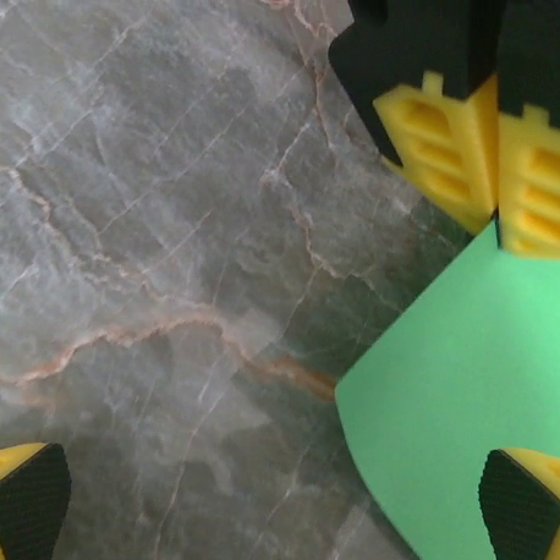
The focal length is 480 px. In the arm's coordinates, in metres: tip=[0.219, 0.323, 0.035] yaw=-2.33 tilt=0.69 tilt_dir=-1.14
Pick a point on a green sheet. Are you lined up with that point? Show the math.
Green sheet: at (528, 353)
Going straight down, the gripper lands at: (248, 452)
Offset right in the image ≈ 0.076 m
Offset up in the image ≈ 0.024 m
Image right, in the arm's axes = (cos(yaw), sin(yaw)) = (cos(-2.33), sin(-2.33)) = (-0.688, -0.725)
Image up, in the arm's axes = (-sin(yaw), cos(yaw)) = (0.725, -0.688)
Move = offset right × image right + offset up × image up = 0.076 × (-0.688, -0.725) + 0.024 × (0.725, -0.688) = (-0.035, -0.072) m
Goal = tip + move = (0.219, 0.323) + (-0.035, -0.072) = (0.184, 0.251) m
Length of the move = √((-0.035)² + (-0.072)²) = 0.080 m
Lined up (within 0.02 m)? 0.080 ≥ 0.02, so no
